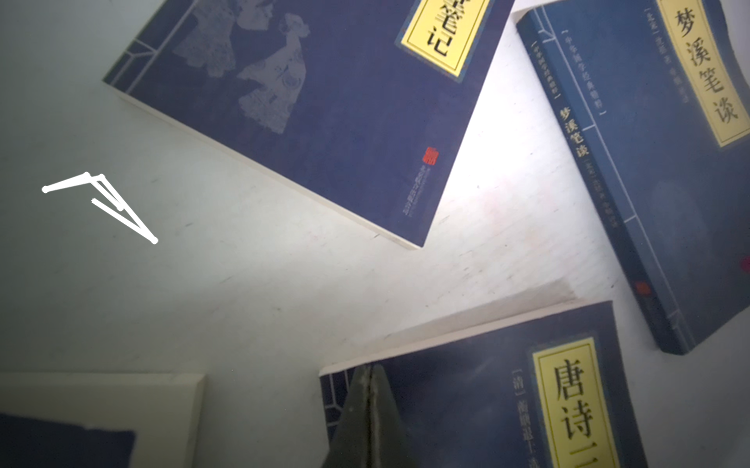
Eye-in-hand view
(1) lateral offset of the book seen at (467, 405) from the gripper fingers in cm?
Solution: My estimate is 3.8 centimeters right.
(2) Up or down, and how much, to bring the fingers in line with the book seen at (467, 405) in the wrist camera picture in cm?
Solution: It's 1.7 centimeters down.
